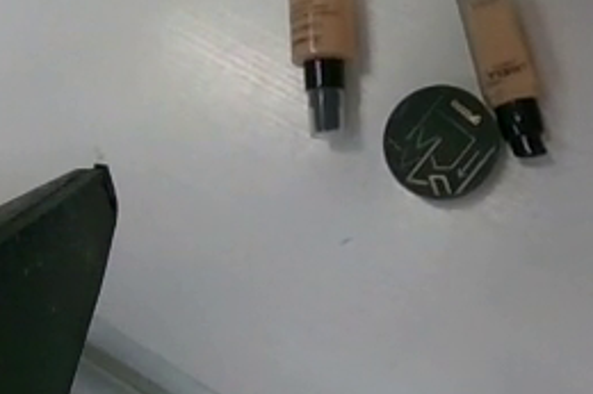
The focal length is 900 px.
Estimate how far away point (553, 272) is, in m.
0.48
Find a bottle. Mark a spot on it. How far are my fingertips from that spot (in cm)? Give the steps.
Where the fingertips would meet: at (361, 195), depth: about 14.9 cm
Bottle: at (322, 1), depth: about 50.4 cm
Forward = object depth - fingertip depth = 50.4 - 14.9 = 35.5 cm
Right of the fingertips: about -3.6 cm
Down from the fingertips: about -6.4 cm
Distance = sqrt(forward^2 + right^2 + down^2) = sqrt(35.5^2 + (-3.6)^2 + (-6.4)^2) = 36.3 cm
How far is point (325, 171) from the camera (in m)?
0.52
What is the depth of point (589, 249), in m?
0.48
